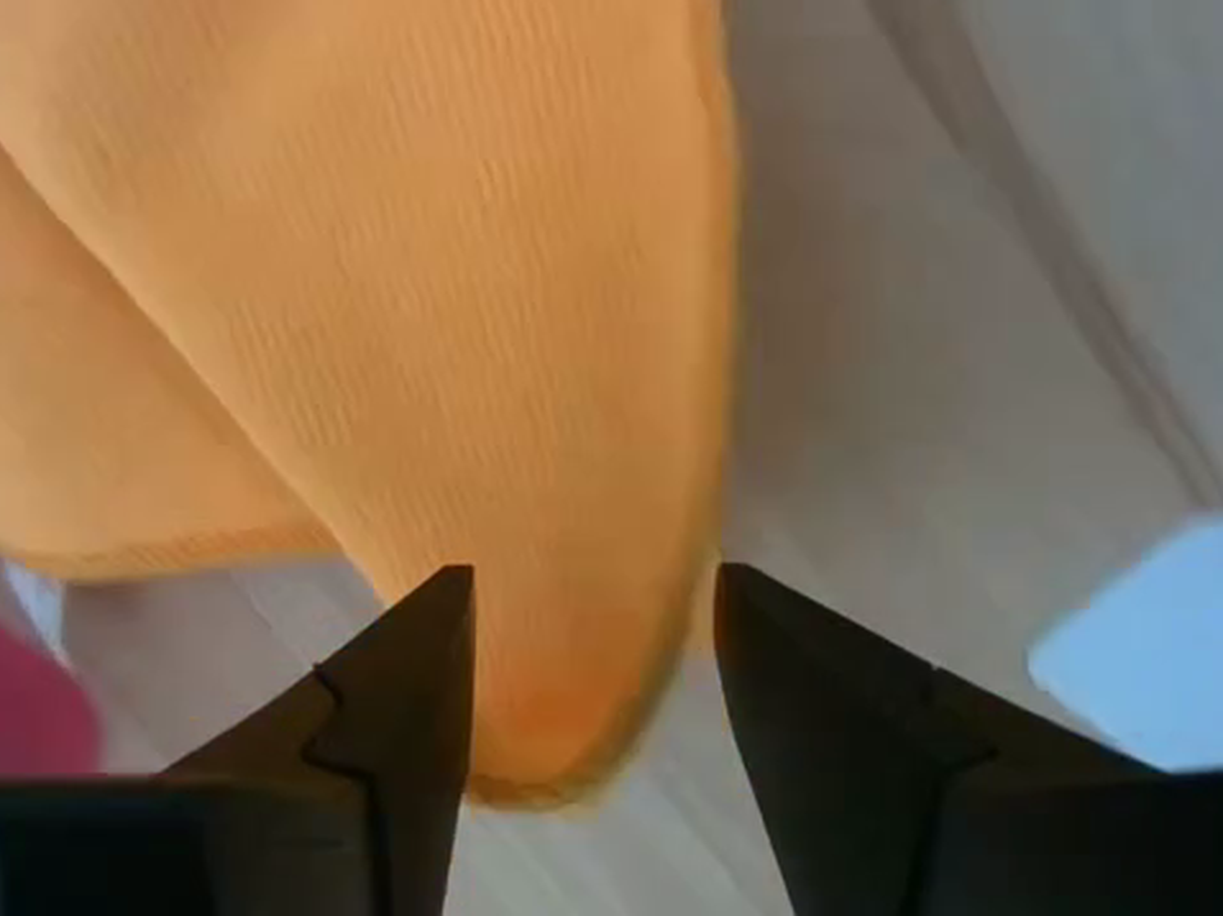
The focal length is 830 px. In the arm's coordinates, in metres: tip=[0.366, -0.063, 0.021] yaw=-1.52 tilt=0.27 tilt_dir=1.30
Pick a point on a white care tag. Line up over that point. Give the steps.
White care tag: at (1191, 661)
Where the gripper would land: (612, 577)
Gap right in the picture ≈ 0.082 m
Gap up in the picture ≈ -0.012 m
Picture right, in the arm's axes = (cos(yaw), sin(yaw)) = (cos(-1.52), sin(-1.52)) = (0.051, -0.999)
Picture up, in the arm's axes = (-sin(yaw), cos(yaw)) = (0.999, 0.051)
Move = gap right × picture right + gap up × picture up = 0.082 × (0.051, -0.999) + (-0.012) × (0.999, 0.051) = (-0.008, -0.083) m
Target = tip + move = (0.366, -0.063) + (-0.008, -0.083) = (0.358, -0.146) m
Length of the move = √((-0.008)² + (-0.083)²) = 0.083 m
Lined up before moving (within 0.02 m)? 0.083 ≥ 0.02, so no
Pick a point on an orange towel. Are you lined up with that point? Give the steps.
Orange towel: at (275, 254)
Where the gripper would land: (612, 577)
Gap right in the picture ≈ -0.052 m
Gap up in the picture ≈ 0.045 m
Picture right, in the arm's axes = (cos(yaw), sin(yaw)) = (cos(-1.52), sin(-1.52)) = (0.051, -0.999)
Picture up, in the arm's axes = (-sin(yaw), cos(yaw)) = (0.999, 0.051)
Move = gap right × picture right + gap up × picture up = -0.052 × (0.051, -0.999) + 0.045 × (0.999, 0.051) = (0.042, 0.054) m
Target = tip + move = (0.366, -0.063) + (0.042, 0.054) = (0.408, -0.009) m
Length of the move = √(0.042² + 0.054²) = 0.068 m
Lined up (within 0.02 m)? 0.068 ≥ 0.02, so no
